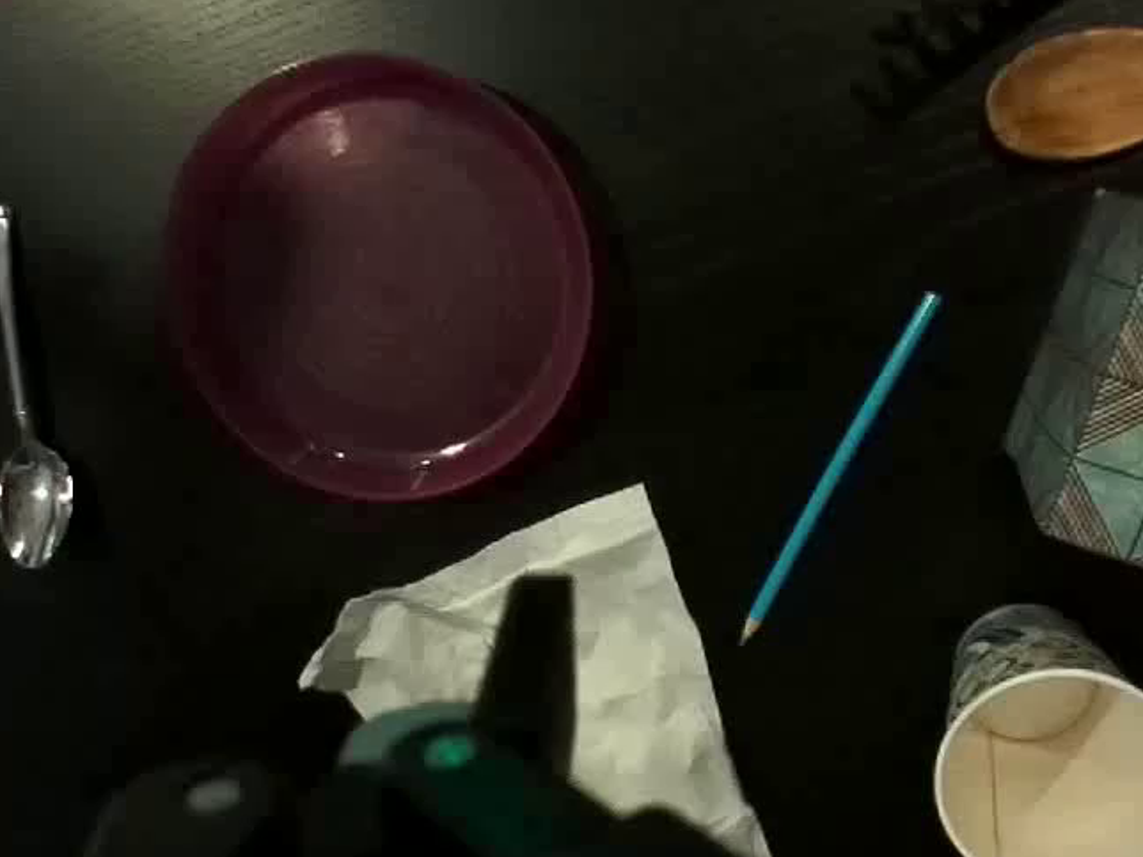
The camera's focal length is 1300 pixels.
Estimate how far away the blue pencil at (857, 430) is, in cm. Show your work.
Physical span ≈ 17.0 cm
Endpoints: (740, 639), (934, 294)
Span in the image = √((934 − 740)² + (639 − 294)²) = 396 px
Distance from the camera = focal length × physical span ÷ span in the image = 1300 × 17.0 ÷ 396 = 55.8 cm
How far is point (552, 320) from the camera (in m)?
0.56
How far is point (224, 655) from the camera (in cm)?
61.8
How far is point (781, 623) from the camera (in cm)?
57.5
